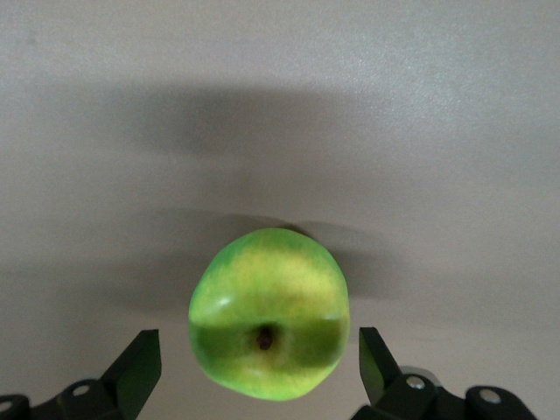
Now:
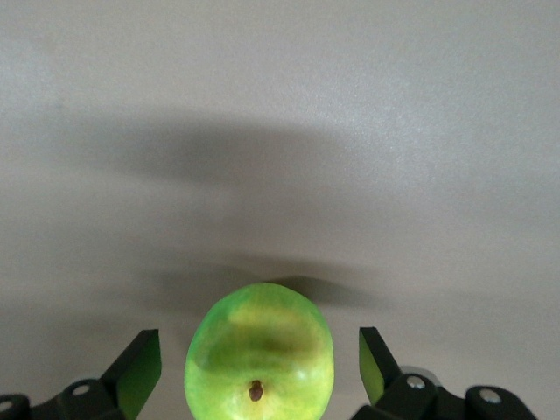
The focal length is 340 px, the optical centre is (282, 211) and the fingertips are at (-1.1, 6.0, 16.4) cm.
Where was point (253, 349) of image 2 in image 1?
[259, 294]
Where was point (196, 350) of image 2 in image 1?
[198, 298]
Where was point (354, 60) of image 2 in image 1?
out of view
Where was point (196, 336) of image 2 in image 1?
[198, 284]
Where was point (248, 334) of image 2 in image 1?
[252, 279]
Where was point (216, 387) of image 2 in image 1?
[221, 336]
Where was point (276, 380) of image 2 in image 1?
[285, 326]
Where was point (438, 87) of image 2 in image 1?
out of view
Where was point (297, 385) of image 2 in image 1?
[310, 331]
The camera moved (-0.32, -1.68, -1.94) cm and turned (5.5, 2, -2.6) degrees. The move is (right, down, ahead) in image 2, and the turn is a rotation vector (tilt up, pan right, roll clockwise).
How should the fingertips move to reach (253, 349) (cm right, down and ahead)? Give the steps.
Match in image 1: (259, 294)
Lens distortion: small
Corrected for the turn = (259, 294) rotated by (-5.5, -2, 2.6) degrees = (242, 328)
Shift in y = 328 - 349 = -21 px
Pixels from centre = 328 - 211 = 117 px
Depth = (focal length * move down - pixels from centre * move ahead) / shift = (340 * (-1.68) - 117 * (-1.94)) / (-21) = (-571.2 - (-226.98)) / (-21) = -344.22 / (-21) = 16.4 cm
Right of the camera = (x - centre x) * depth / focal length = (253 - 282) * 16.4 / 340 = -1.4 cm
Down from the camera = (y - centre y) * depth / focal length = (349 - 211) * 16.4 / 340 = 6.7 cm
Offset = (right, down, depth) - fingertips = (-1.4, 6.7, 16.4) - (-1.1, 6.0, 16.4) = (-0.3, 0.7, 0.0) cm
Would the fingertips close on that exact spot? yes
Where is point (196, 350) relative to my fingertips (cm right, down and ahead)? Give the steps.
Match in image 1: (198, 298)
Lens distortion: small
Corrected for the turn = (198, 298) rotated by (-5.5, -2, 2.6) degrees = (178, 330)
Shift in y = 330 - 350 = -20 px
Pixels from centre = 330 - 211 = 119 px
Depth = (focal length * move down - pixels from centre * move ahead) / shift = (340 * (-1.68) - 119 * (-1.94)) / (-20) = (-571.2 - (-230.86)) / (-20) = -340.34 / (-20) = 17.0 cm
Right of the camera = (x - centre x) * depth / focal length = (196 - 282) * 17.0 / 340 = -4.3 cm
Down from the camera = (y - centre y) * depth / focal length = (350 - 211) * 17.0 / 340 = 7.0 cm
Offset = (right, down, depth) - fingertips = (-4.3, 7.0, 17.0) - (-1.1, 6.0, 16.4) = (-3.2, 1.0, 0.6) cm
Would the fingertips close on that exact spot? maybe
